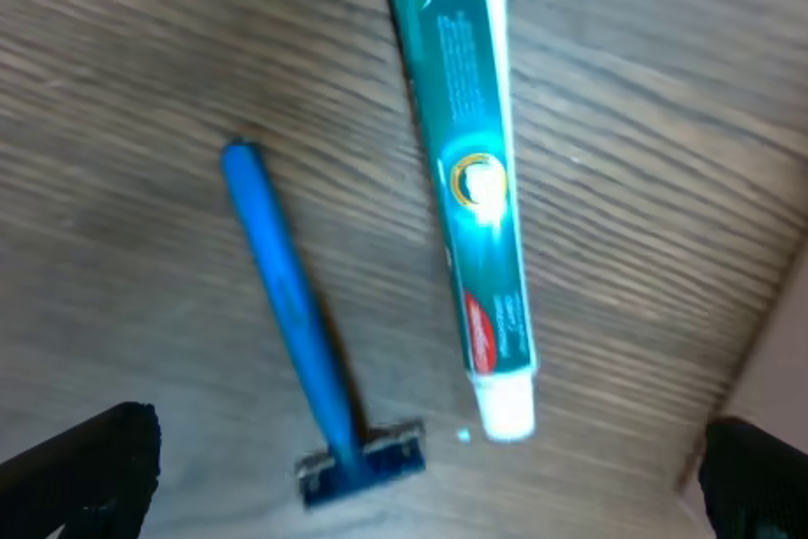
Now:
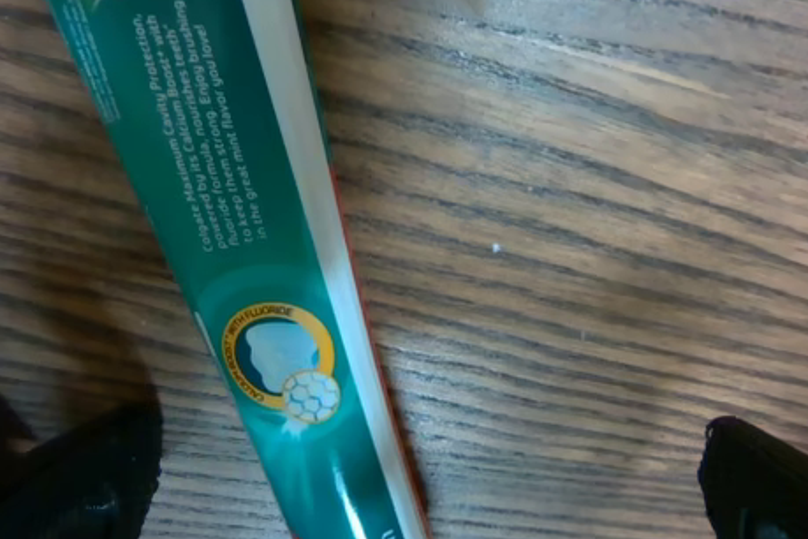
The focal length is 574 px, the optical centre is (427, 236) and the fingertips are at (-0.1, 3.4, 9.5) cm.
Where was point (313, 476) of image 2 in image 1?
[486, 246]
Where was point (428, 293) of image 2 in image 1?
[538, 182]
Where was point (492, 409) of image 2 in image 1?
[562, 260]
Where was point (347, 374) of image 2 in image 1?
[509, 197]
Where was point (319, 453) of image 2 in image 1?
[491, 235]
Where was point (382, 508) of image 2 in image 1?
[516, 274]
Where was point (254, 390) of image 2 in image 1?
[463, 199]
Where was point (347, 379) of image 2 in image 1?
[509, 200]
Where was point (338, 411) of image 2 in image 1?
[503, 216]
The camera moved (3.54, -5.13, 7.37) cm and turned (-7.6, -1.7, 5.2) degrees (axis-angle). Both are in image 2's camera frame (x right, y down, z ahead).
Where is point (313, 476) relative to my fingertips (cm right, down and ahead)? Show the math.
In image 1: (486, 246)
Lens distortion: small
Corrected for the turn = (486, 246) rotated by (7.6, 1.7, -5.2) degrees = (501, 163)
Shift in y = 163 - 476 = -313 px
Pixels from centre = 163 - 236 = -73 px
Depth = (focal length * move down - pixels from centre * move ahead) / shift = (574 * (-5.13) - (-73) * 7.37) / (-313) = (-2944.62 - (-538.01)) / (-313) = -2406.61 / (-313) = 7.7 cm
Right of the camera = (x - centre x) * depth / focal length = (313 - 427) * 7.7 / 574 = -1.5 cm
Down from the camera = (y - centre y) * depth / focal length = (476 - 236) * 7.7 / 574 = 3.2 cm
From the fingertips = (right, down, depth) - fingertips = (-1.5, 3.2, 7.7) - (-0.1, 3.4, 9.5) = (-1.4, -0.2, -1.8) cm
Is that point where the fingertips would close? yes
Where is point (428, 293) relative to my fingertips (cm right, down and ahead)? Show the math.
In image 1: (538, 182)
Lens distortion: small
Corrected for the turn = (538, 182) rotated by (7.6, 1.7, -5.2) degrees = (549, 92)
Shift in y = 92 - 293 = -201 px
Pixels from centre = 92 - 236 = -144 px
Depth = (focal length * move down - pixels from centre * move ahead) / shift = (574 * (-5.13) - (-144) * 7.37) / (-201) = (-2944.62 - (-1061.28)) / (-201) = -1883.34 / (-201) = 9.4 cm
Right of the camera = (x - centre x) * depth / focal length = (428 - 427) * 9.4 / 574 = 0.0 cm
Down from the camera = (y - centre y) * depth / focal length = (293 - 236) * 9.4 / 574 = 0.9 cm
From the fingertips = (right, down, depth) - fingertips = (0.0, 0.9, 9.4) - (-0.1, 3.4, 9.5) = (0.1, -2.5, -0.1) cm
Is that point where the fingertips would close? no
